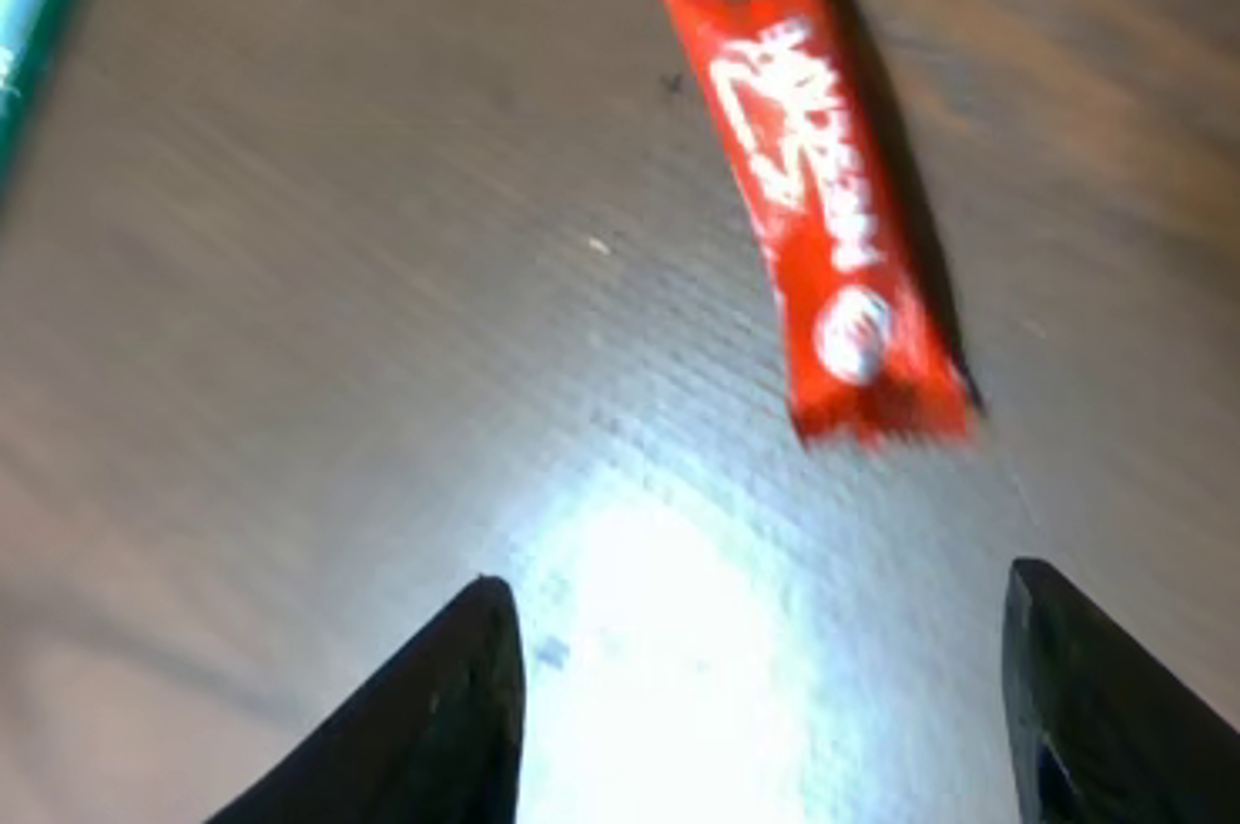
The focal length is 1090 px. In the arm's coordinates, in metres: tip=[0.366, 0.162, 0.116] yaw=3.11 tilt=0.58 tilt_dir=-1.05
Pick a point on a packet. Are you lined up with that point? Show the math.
Packet: at (873, 373)
Going straight down, the gripper lands at: (951, 484)
Error right in the picture: about -0.015 m
Error up in the picture: about 0.021 m
Picture right, in the arm's axes = (cos(yaw), sin(yaw)) = (cos(3.11), sin(3.11)) = (-1.000, 0.032)
Picture up, in the arm's axes = (-sin(yaw), cos(yaw)) = (-0.032, -1.000)
Move = error right * picture right + error up * picture up = -0.015 * (-1.000, 0.032) + 0.021 * (-0.032, -1.000) = (0.014, -0.021) m
Target = tip + move = (0.366, 0.162) + (0.014, -0.021) = (0.380, 0.141) m
Distance to move = sqrt(0.014^2 + (-0.021)^2) = 0.025 m
Lined up (within 0.02 m)? 0.025 >= 0.02, so no
